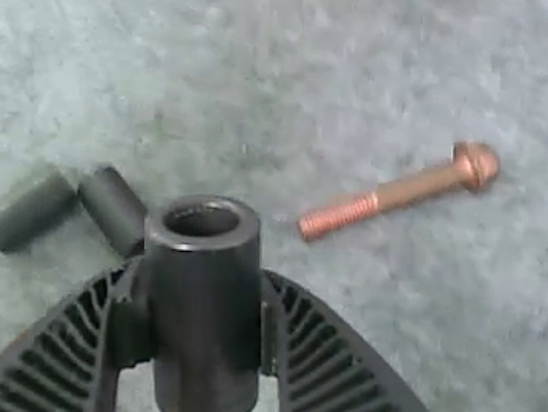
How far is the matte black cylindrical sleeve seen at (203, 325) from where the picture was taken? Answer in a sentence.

Relative to the camera, the matte black cylindrical sleeve seen at (203, 325) sits at a depth of 0.118 m.

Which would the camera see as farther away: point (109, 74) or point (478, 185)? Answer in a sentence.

Between point (109, 74) and point (478, 185), the one lying at greater depth is point (109, 74).

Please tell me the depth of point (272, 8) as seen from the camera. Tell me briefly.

The depth of point (272, 8) is 0.307 m.

